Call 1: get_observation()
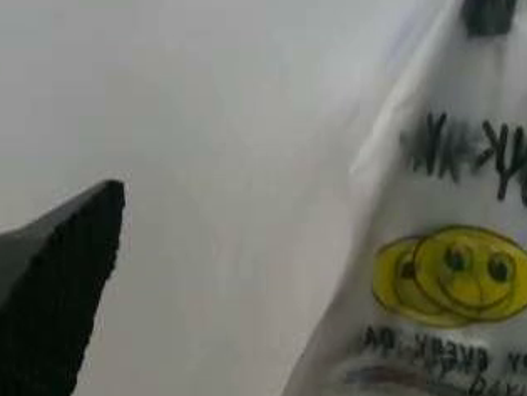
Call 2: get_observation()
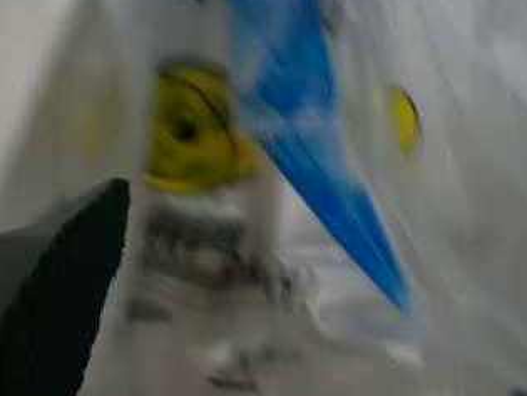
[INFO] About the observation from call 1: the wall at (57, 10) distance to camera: 40 centimetres
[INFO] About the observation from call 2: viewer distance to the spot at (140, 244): 38 centimetres
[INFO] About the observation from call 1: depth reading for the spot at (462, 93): 44 centimetres
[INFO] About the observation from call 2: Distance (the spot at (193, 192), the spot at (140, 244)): 5 centimetres
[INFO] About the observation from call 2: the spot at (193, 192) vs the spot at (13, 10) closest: the spot at (13, 10)
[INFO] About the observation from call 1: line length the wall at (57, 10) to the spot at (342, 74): 22 centimetres
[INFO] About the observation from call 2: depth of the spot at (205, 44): 35 centimetres
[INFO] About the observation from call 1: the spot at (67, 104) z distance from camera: 42 centimetres
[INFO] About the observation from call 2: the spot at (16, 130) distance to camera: 33 centimetres
